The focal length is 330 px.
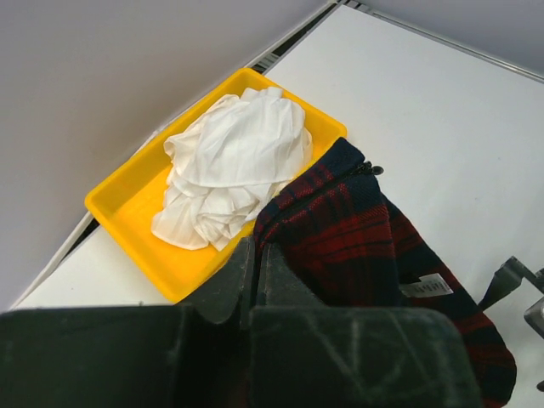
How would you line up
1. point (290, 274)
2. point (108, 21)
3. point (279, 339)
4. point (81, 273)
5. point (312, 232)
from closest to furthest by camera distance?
1. point (279, 339)
2. point (290, 274)
3. point (312, 232)
4. point (108, 21)
5. point (81, 273)

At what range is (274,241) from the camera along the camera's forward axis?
0.135m

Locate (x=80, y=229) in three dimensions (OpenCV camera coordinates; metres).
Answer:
(-0.333, 0.035, 0.566)

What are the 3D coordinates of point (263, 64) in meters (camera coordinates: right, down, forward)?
(-0.022, -0.310, 0.710)

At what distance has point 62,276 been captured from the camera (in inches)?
21.09

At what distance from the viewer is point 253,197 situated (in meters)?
0.480

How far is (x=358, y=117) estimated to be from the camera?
2.010 ft

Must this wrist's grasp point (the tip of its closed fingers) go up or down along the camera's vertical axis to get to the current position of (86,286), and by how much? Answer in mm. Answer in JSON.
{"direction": "down", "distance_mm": 108}

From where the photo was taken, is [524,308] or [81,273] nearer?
[524,308]

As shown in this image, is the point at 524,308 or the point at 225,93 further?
the point at 225,93

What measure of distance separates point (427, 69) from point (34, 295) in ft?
2.656

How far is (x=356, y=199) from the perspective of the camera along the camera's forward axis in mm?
129

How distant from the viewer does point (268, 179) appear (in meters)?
0.486

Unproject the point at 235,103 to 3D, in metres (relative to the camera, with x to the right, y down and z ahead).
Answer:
(-0.067, -0.179, 0.562)

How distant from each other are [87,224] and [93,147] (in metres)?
0.147

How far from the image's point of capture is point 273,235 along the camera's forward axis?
133 mm

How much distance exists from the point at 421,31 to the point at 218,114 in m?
0.500

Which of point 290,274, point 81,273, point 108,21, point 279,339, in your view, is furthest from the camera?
point 81,273

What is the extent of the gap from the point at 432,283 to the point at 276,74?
547 millimetres

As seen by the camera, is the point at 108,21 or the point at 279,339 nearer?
the point at 279,339

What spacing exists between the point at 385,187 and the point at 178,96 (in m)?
0.394

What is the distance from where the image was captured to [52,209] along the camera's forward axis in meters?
0.509

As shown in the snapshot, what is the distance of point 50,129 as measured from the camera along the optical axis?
44.1 centimetres

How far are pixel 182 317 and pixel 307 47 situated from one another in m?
0.765

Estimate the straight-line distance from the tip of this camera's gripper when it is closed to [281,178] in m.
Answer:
0.352

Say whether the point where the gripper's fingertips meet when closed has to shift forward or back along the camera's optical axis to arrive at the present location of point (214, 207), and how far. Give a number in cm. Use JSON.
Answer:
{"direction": "forward", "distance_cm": 35.0}

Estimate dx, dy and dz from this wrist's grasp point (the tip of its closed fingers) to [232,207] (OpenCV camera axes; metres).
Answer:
(-0.056, -0.018, 0.340)
